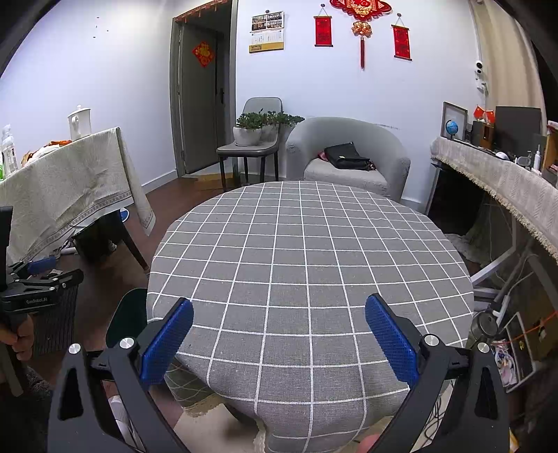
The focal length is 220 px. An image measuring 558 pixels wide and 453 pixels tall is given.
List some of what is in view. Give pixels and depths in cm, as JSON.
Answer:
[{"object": "grey checked cloth", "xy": [307, 251], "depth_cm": 28.0}]

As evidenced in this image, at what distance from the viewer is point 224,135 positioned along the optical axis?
2797mm

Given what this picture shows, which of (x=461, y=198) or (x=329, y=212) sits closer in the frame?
(x=329, y=212)

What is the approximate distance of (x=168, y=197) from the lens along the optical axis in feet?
5.92

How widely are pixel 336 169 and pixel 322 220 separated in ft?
3.18

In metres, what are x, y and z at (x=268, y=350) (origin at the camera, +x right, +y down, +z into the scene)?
(-0.009, 0.097, 0.161)

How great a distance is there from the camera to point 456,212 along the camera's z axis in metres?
1.18

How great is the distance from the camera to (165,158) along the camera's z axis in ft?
6.81

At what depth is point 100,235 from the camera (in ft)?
3.27

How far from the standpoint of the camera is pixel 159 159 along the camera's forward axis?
1.99m

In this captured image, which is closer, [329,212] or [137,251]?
[329,212]

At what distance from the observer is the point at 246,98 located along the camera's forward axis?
160.9 cm

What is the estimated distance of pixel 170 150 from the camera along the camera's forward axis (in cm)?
209.4

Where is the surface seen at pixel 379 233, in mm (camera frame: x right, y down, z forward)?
(164, -3, 321)

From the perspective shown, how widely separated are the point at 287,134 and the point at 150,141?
143.7cm

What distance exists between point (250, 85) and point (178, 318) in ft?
6.51

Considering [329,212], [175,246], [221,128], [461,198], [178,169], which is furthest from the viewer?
[221,128]

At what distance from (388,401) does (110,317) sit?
105.0cm
